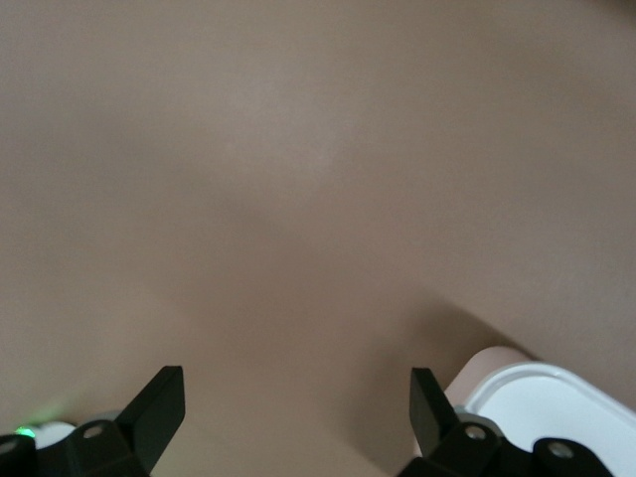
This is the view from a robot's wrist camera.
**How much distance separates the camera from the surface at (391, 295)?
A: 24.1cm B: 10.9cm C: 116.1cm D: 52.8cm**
D

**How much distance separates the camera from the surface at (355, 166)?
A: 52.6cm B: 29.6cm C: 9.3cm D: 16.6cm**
A

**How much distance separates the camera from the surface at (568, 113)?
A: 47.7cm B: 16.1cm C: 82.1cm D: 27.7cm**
A

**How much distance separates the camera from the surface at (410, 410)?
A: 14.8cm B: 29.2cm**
A

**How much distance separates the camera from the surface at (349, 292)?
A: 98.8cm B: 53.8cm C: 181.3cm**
B

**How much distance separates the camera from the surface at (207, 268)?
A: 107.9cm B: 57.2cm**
B

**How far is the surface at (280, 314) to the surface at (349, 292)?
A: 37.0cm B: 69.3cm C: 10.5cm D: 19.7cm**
C

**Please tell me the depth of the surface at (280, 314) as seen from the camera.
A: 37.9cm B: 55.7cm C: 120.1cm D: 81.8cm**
B

